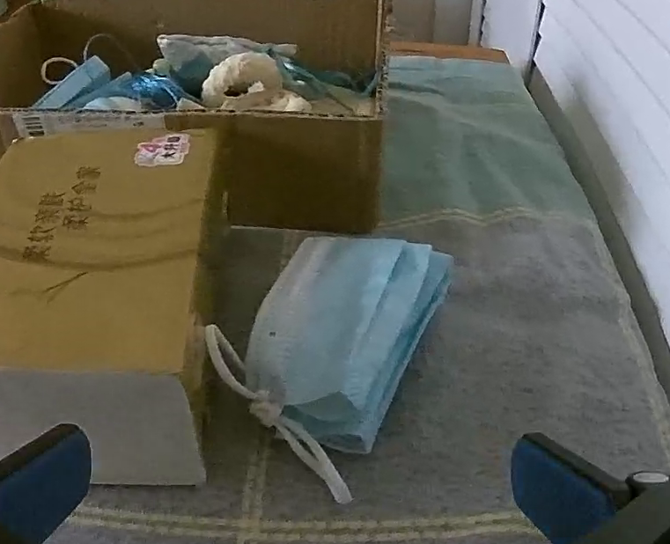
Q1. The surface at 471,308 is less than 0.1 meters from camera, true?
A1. no

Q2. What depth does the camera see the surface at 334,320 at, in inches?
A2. Maybe 8.4 inches.

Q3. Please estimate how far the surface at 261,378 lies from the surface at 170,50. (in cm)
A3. 20.4 centimeters

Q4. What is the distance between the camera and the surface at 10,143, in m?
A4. I'd say 0.281 meters.

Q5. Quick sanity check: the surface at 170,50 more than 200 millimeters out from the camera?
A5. yes

